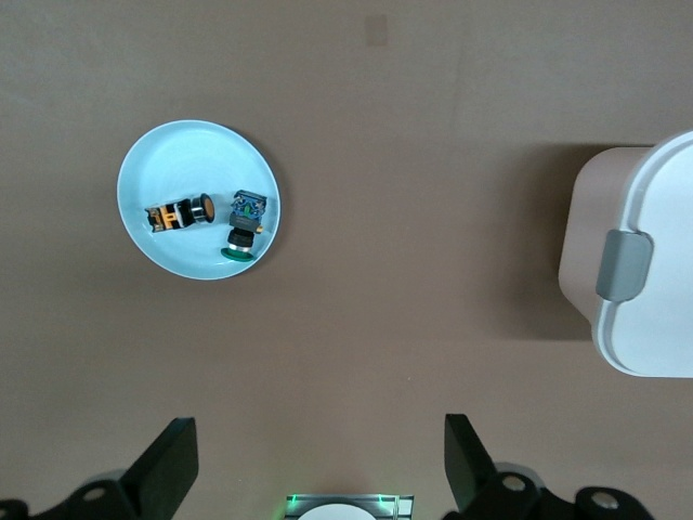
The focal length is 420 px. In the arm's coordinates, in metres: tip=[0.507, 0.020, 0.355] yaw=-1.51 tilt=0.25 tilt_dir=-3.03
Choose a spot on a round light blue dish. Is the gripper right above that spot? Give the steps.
Round light blue dish: at (184, 159)
Going straight down, the gripper lands at: (336, 217)
Gap right in the image ~ -0.173 m
Gap up in the image ~ 0.072 m
Image right, in the arm's axes = (cos(yaw), sin(yaw)) = (cos(-1.51), sin(-1.51)) = (0.061, -0.998)
Image up, in the arm's axes = (-sin(yaw), cos(yaw)) = (0.998, 0.061)
Move = gap right * image right + gap up * image up = -0.173 * (0.061, -0.998) + 0.072 * (0.998, 0.061) = (0.061, 0.177) m
Target = tip + move = (0.507, 0.020) + (0.061, 0.177) = (0.568, 0.197) m
Distance to move = sqrt(0.061**2 + 0.177**2) = 0.187 m
Lined up (within 0.02 m)? 0.187 >= 0.02, so no
